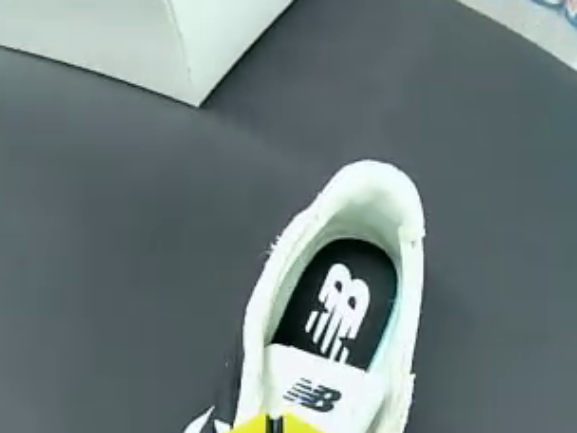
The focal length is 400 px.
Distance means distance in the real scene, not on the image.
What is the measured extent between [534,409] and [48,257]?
0.397 m

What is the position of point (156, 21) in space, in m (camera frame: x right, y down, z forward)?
(-0.089, -0.138, 0.245)

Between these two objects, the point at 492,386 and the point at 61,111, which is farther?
the point at 61,111

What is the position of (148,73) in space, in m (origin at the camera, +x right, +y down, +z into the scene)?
(-0.117, -0.125, 0.312)

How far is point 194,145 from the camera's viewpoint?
315 mm

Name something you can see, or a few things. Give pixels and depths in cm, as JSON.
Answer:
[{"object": "insole", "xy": [344, 312], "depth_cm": 22.2}, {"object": "tongue", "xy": [308, 395], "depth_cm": 13.2}]

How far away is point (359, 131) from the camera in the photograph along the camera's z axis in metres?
0.323

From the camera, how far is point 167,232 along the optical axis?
0.285 meters

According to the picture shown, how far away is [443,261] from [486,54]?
10.15 inches

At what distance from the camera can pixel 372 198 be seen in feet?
0.619

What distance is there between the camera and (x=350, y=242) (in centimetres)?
23.9

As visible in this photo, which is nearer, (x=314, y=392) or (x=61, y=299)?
(x=314, y=392)

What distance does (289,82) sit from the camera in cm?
34.3

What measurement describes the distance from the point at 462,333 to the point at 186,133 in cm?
26.4

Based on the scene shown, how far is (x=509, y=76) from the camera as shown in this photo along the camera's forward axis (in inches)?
14.37

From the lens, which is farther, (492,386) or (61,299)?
(61,299)

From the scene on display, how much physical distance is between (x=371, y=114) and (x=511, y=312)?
19.7 centimetres

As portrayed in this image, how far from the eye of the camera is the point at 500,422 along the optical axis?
0.231m
